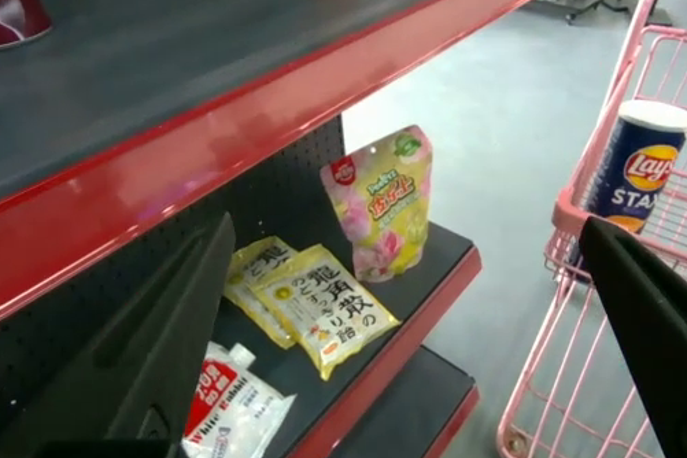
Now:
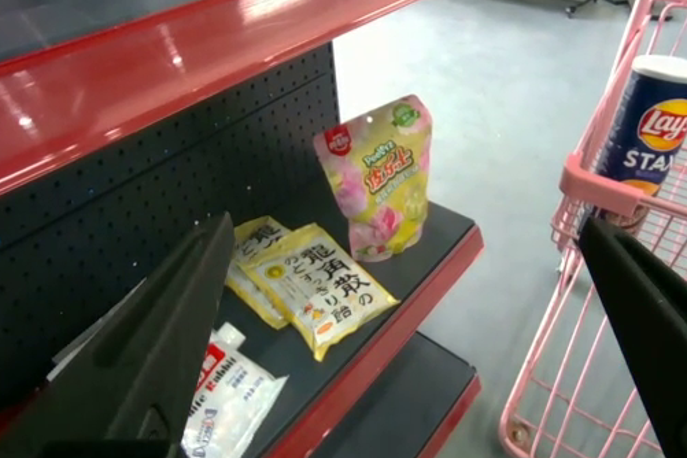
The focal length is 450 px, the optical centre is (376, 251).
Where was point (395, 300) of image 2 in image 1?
[397, 321]
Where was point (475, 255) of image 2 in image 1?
[473, 276]
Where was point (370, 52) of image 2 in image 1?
hidden
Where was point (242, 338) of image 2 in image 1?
[251, 357]
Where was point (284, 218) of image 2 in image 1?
[291, 239]
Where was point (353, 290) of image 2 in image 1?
[357, 311]
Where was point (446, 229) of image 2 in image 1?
[446, 249]
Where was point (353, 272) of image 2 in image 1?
[356, 293]
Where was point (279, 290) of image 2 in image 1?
[286, 311]
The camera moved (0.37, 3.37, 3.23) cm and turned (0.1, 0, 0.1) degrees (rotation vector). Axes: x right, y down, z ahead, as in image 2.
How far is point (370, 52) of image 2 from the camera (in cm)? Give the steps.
In image 1: hidden, so can't triangulate
Estimated depth ≈ 258.1 cm
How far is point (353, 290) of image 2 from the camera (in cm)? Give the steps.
In image 1: (357, 311)
Lens distortion: small
Corrected for the turn = (357, 311) rotated by (-0.1, 0, -0.1) degrees = (357, 312)
Shift in y = 312 − 290 = 22 px
Pixels from centre = 312 − 251 = 61 px
Depth = (focal length × move down − pixels from centre × move ahead) / shift = (450 × 3.37 − 61 × 3.23) / 22 = (1516.5 − 197.03) / 22 = 1319.47 / 22 = 60.0 cm
